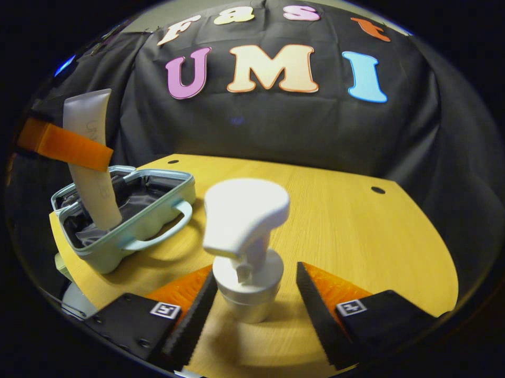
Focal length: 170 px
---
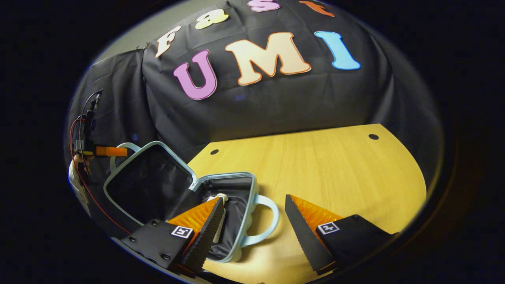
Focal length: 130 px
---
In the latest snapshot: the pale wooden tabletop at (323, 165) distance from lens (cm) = 39.7
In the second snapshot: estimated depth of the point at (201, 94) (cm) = 62.0
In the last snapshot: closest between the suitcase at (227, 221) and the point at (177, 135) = suitcase at (227, 221)
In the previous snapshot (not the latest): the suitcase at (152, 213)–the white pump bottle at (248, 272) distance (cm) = 25.7
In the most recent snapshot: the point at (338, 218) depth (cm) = 7.3
